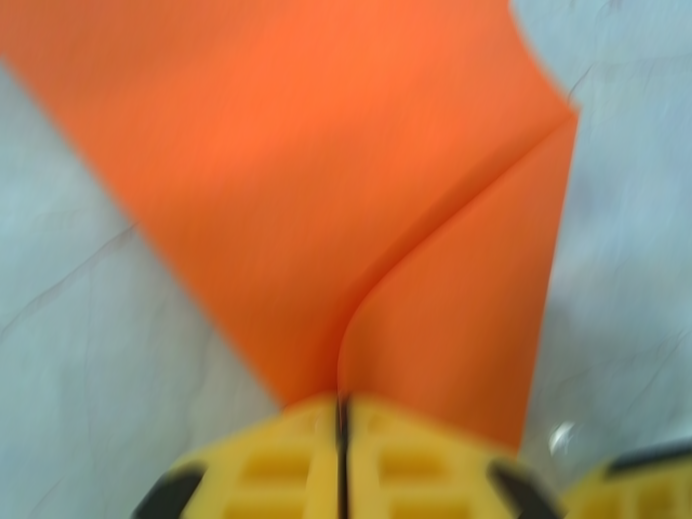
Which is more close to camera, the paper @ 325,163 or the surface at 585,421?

the paper @ 325,163

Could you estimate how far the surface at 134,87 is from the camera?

77mm

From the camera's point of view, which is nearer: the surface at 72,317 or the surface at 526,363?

the surface at 72,317

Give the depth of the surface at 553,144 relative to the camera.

109mm

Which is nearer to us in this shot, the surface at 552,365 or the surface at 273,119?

the surface at 273,119

